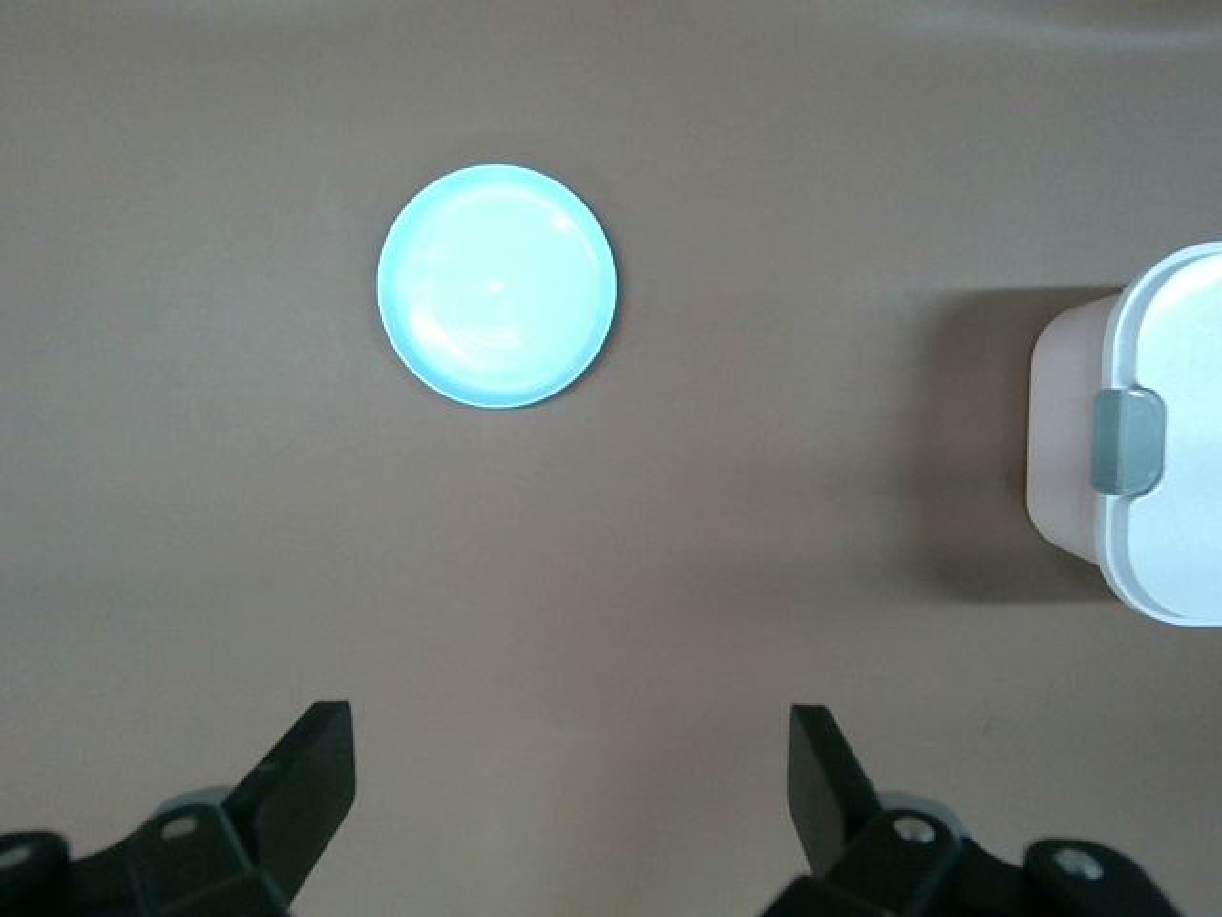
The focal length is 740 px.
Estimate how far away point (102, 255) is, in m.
0.587
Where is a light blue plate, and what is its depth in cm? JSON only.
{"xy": [493, 268], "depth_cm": 58.5}
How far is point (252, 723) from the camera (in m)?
0.626
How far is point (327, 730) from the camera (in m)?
0.137
